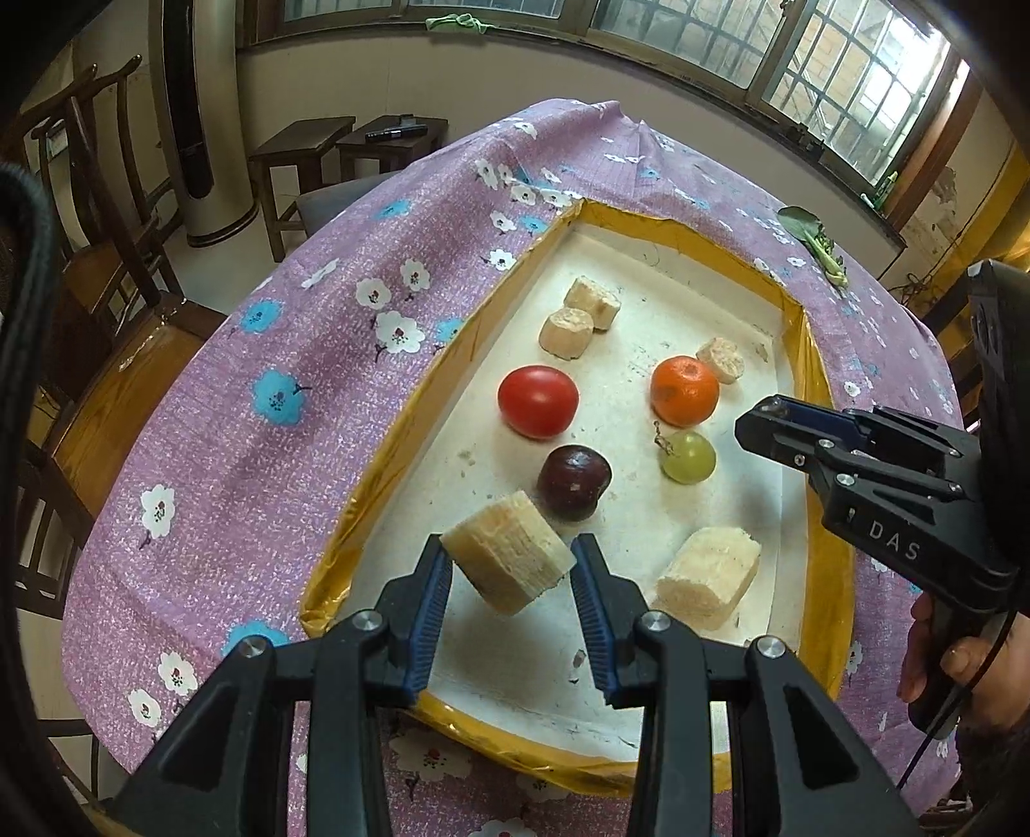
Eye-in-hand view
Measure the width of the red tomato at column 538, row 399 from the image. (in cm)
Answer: 3.2 centimeters
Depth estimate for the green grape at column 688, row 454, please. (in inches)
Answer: 6.4 inches
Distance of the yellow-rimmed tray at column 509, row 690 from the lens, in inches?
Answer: 4.7 inches
